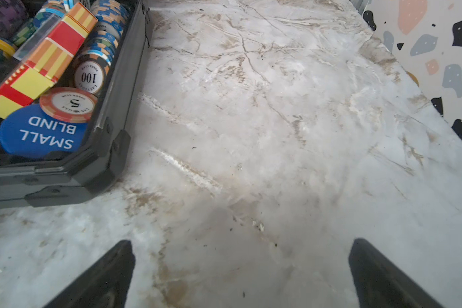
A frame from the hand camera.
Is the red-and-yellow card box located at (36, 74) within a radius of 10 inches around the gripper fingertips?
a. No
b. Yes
b

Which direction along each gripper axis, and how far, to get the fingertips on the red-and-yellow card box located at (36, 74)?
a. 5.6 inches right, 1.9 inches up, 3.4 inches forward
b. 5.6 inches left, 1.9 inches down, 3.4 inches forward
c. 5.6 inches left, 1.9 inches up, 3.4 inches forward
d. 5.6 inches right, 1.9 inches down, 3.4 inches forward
c

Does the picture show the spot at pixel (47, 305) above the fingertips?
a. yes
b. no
b

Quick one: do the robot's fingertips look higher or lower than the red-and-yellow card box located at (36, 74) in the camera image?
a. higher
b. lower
b

